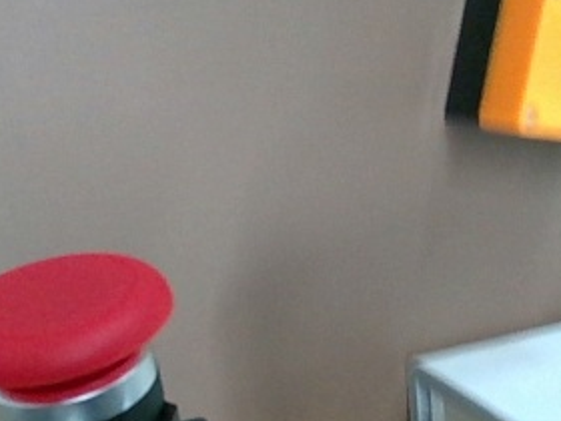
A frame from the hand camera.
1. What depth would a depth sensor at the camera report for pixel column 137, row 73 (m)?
0.379 m
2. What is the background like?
A plain grey-beige surface
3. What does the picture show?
A red mushroom-shaped button with a silver collar is in the lower left, with part of a yellow-orange and black object at the upper right and a white-topped object at the lower right.
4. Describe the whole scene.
A plain grey-beige surface fills most of the view. A round red button with a metallic ring and dark base is at the lower left, partly cut off by the edge. At the upper right is part of an orange-yellow and black object, and at the lower right is the corner of something with a white top and grey sides.
